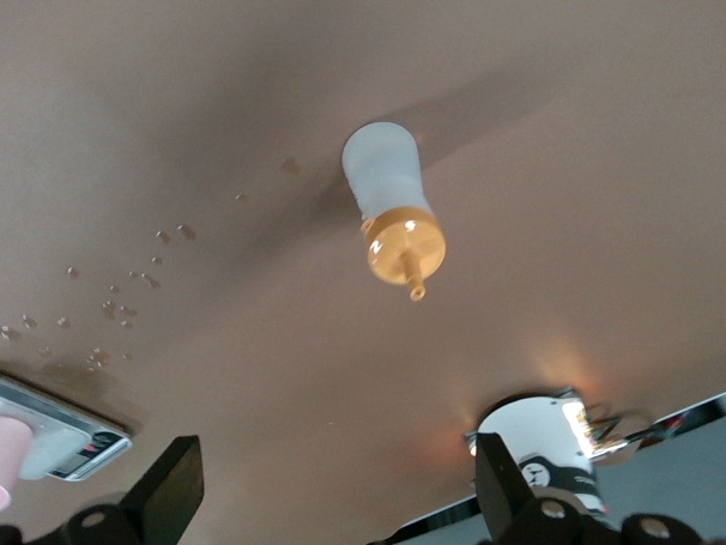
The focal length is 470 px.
the spot at pixel (x=125, y=5) depth - 13.7 inches
measured distance the spot at pixel (x=79, y=458) to the spot at pixel (x=291, y=20) - 25.2 inches
the spot at pixel (x=628, y=229) distance from viewpoint - 20.5 inches
the spot at pixel (x=145, y=374) distance from viewpoint - 23.3 inches
